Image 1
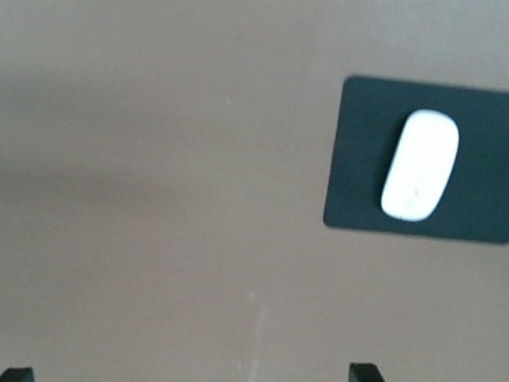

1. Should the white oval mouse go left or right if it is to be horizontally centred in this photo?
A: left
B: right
A
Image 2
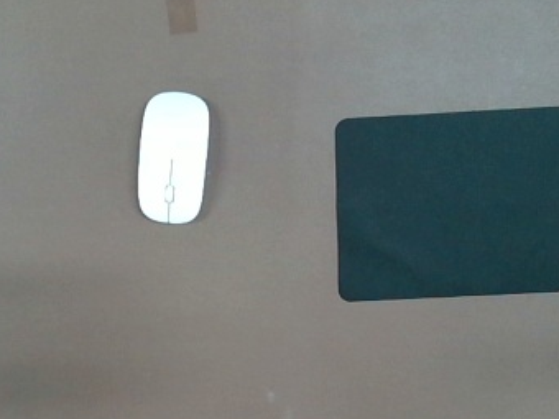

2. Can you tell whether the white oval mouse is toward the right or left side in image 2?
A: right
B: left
B
